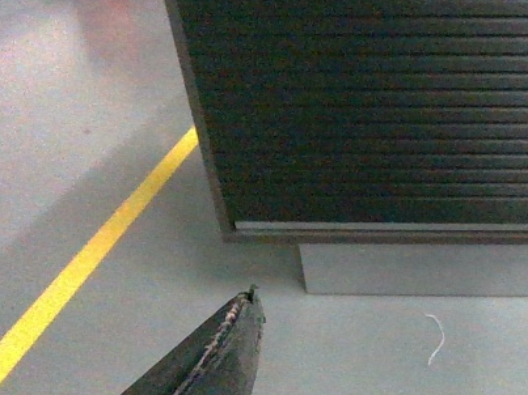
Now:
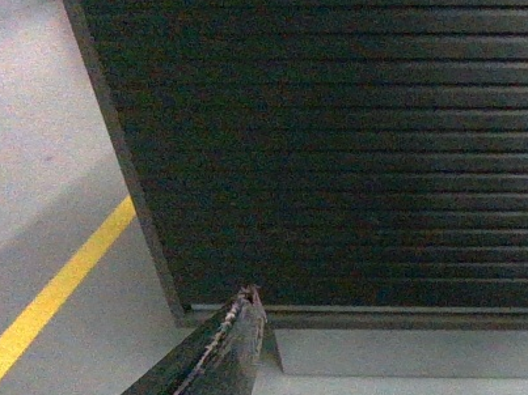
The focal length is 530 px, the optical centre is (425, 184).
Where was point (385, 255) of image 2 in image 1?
[394, 180]
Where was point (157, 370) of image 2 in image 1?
on the gripper
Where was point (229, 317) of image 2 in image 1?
on the gripper
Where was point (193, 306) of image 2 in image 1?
[235, 229]
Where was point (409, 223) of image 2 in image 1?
[412, 149]
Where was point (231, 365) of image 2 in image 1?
on the gripper
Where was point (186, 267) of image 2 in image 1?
[229, 195]
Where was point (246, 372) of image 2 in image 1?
on the gripper
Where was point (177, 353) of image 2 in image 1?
on the gripper
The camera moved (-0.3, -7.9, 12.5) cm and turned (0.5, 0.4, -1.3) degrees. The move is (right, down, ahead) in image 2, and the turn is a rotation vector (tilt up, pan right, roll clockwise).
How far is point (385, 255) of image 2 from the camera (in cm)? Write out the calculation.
Same point in image 1: (394, 180)
Lens distortion: small
Corrected for the turn = (394, 180) rotated by (-0.5, -0.4, 1.3) degrees = (390, 184)
Disparity in y = 184 − 255 = -71 px
Pixels from centre = 184 − 184 = 0 px
Depth = (focal length × move down − pixels from centre × move ahead) ÷ disparity = (530 × (-7.9) − 0 × 12.5) ÷ (-71) = (-4187 − 0) ÷ (-71) = -4187 ÷ (-71) = 59.0 cm
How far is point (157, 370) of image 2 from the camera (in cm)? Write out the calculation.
Same point in image 1: it moves with the camera, so can't triangulate
Estimated depth ≈ 7.7 cm
